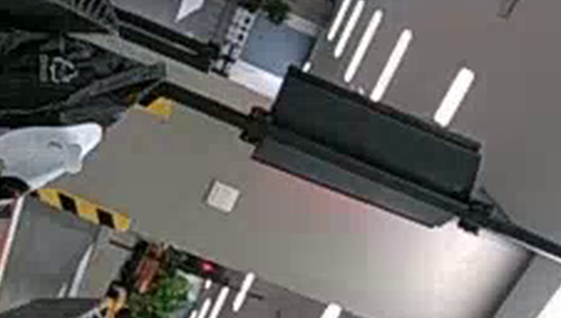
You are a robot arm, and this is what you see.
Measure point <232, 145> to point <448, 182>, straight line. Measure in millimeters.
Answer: 983 millimeters
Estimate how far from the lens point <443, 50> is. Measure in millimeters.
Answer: Around 4807 millimeters.
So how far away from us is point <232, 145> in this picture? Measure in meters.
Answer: 2.338 meters.
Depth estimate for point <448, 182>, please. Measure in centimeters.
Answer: I'd say 171.3 centimeters.
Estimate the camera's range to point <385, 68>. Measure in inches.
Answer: Its depth is about 251.2 inches.
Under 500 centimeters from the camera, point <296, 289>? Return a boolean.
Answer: true
